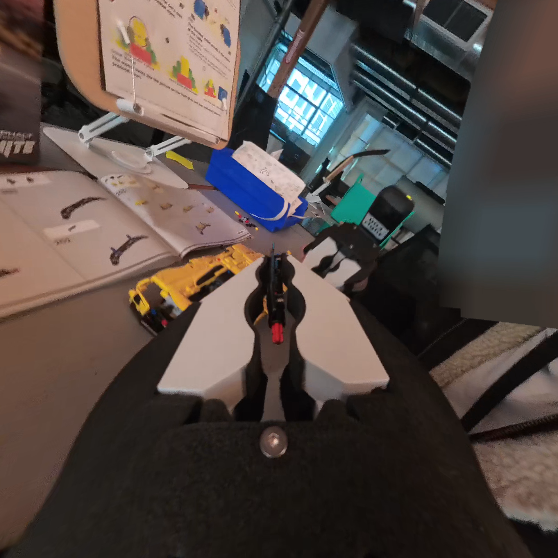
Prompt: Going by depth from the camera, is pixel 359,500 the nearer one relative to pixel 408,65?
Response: Yes

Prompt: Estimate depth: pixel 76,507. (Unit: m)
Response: 0.044 metres or so.

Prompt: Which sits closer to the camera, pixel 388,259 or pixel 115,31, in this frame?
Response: That's pixel 115,31.

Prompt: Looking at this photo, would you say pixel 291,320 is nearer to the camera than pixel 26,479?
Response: No

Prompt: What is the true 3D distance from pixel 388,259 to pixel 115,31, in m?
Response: 1.500 metres

